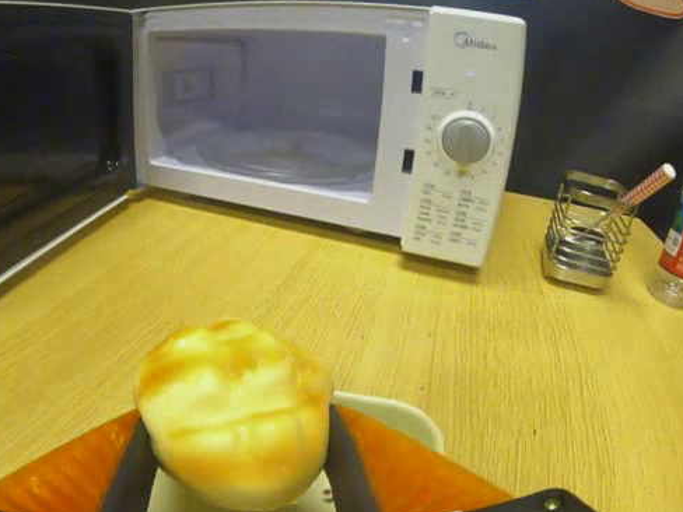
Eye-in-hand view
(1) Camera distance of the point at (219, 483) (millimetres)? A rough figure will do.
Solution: 106 millimetres
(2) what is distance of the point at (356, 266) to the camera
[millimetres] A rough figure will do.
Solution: 417 millimetres
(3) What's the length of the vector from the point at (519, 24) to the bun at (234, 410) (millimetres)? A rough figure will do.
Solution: 345 millimetres
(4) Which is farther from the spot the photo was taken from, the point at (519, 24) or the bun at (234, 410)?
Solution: The point at (519, 24)
